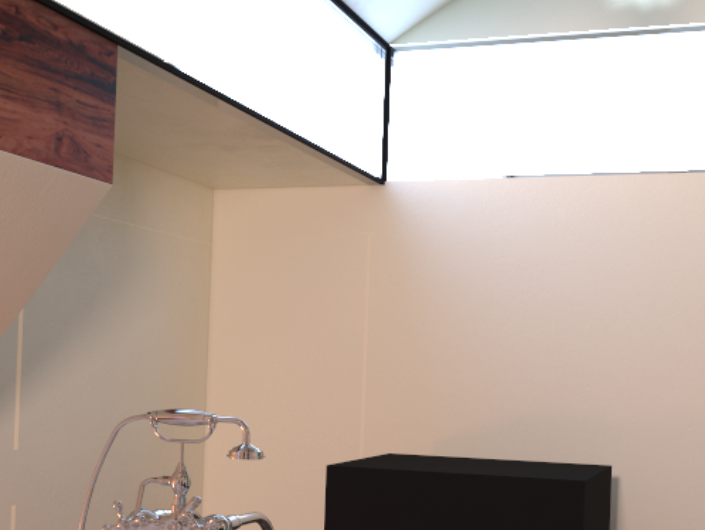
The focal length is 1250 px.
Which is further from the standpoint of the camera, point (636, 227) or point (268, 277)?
point (268, 277)

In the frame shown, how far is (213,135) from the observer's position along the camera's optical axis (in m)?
4.43

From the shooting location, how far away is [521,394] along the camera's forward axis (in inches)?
206

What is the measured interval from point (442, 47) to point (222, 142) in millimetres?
1380

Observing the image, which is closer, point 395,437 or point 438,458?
point 438,458

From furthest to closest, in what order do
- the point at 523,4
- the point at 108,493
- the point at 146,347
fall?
the point at 523,4 → the point at 146,347 → the point at 108,493

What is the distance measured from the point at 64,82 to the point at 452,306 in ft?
8.89

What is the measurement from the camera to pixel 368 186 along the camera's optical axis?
553 cm

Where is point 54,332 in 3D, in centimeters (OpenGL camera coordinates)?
(-106, -24, -439)

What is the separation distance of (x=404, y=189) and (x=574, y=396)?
1.14m

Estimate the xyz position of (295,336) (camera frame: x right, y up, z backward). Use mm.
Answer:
(-255, -318, -5555)

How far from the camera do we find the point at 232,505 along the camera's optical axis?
5578 millimetres

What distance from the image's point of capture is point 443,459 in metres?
4.79

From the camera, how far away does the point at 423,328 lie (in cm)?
539

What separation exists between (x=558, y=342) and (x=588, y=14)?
135cm

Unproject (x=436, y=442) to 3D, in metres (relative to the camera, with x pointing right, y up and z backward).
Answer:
(0.36, -0.75, -5.33)

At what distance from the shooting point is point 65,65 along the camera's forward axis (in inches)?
117

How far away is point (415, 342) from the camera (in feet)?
17.7

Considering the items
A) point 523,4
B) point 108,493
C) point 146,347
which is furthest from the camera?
point 523,4

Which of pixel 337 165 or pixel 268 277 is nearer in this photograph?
pixel 337 165

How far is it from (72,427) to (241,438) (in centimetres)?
122

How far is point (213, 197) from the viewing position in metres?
5.74

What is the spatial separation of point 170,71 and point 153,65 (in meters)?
0.07
